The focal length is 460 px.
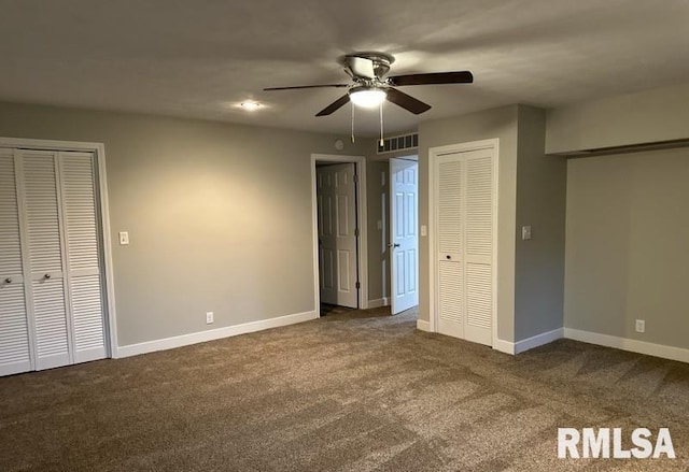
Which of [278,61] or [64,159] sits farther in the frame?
[64,159]

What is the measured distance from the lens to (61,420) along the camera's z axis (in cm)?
306

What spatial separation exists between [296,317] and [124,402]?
2376 mm

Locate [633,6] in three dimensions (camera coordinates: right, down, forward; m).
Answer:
(1.31, -1.04, 2.06)

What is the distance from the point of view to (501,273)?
14.0ft

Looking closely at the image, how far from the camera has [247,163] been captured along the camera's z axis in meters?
4.99

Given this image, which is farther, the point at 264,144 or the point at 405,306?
the point at 405,306

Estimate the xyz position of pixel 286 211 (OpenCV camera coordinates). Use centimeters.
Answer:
(-67, -29, 534)

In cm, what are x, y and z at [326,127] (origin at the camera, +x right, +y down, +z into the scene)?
(-20, -123, 517)

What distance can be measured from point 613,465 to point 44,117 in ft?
15.7

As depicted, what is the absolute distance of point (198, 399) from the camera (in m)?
3.35

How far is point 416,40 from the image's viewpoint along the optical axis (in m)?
2.44

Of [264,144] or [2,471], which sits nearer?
[2,471]

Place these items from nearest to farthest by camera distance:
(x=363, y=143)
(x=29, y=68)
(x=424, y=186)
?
1. (x=29, y=68)
2. (x=424, y=186)
3. (x=363, y=143)

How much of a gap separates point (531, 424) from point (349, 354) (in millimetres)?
1809

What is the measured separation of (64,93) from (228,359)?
101 inches

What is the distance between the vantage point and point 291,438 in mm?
2762

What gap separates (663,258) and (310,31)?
363cm

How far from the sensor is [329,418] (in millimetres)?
2998

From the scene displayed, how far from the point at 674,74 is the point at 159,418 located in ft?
13.9

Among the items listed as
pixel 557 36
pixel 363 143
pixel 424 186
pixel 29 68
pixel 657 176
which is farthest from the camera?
pixel 363 143

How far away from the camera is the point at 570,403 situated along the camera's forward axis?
10.3 feet

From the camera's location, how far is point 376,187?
20.1 ft
